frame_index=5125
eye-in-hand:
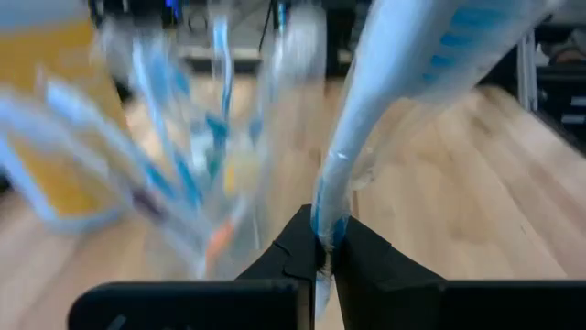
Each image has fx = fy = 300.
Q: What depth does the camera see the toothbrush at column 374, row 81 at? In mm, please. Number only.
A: 66
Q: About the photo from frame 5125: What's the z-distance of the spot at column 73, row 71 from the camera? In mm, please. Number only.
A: 233
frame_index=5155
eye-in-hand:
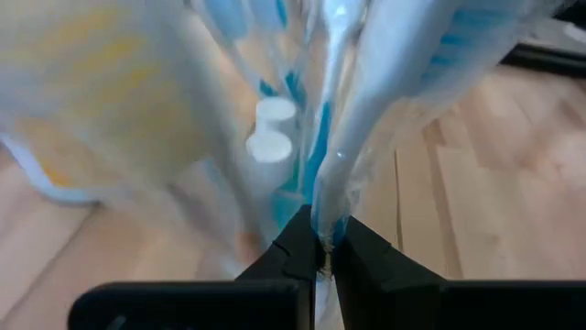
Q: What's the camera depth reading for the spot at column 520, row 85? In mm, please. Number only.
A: 456
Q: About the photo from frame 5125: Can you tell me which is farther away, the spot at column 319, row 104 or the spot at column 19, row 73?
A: spot at column 319, row 104
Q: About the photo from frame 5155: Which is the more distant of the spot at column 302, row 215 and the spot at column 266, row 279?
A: spot at column 302, row 215
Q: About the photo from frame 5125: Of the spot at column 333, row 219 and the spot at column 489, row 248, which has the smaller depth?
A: spot at column 333, row 219
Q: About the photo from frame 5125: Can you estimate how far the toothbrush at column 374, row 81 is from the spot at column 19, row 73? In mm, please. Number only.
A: 263
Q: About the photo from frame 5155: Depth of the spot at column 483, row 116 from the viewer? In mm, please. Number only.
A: 377
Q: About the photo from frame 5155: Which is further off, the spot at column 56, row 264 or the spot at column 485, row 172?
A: spot at column 485, row 172
